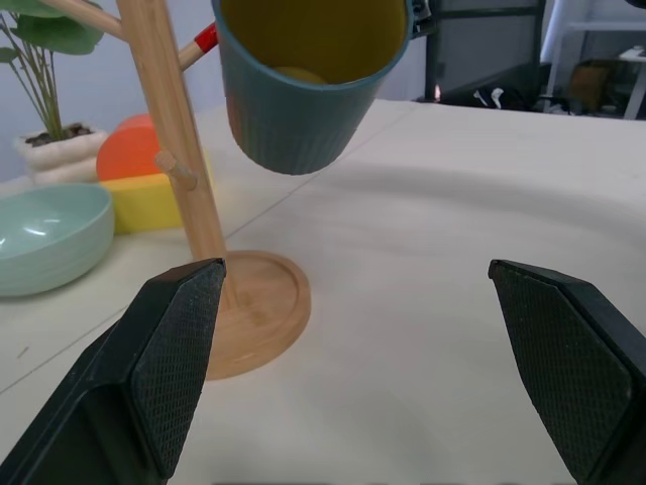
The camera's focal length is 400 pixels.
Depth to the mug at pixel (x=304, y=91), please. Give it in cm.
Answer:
Roughly 15.4 cm.
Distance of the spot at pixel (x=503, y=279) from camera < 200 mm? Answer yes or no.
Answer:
yes
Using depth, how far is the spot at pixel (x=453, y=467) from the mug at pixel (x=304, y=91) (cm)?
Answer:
Around 18.2 cm, point to point.
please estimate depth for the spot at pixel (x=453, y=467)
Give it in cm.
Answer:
Approximately 18.7 cm.
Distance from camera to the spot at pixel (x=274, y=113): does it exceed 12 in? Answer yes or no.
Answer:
no
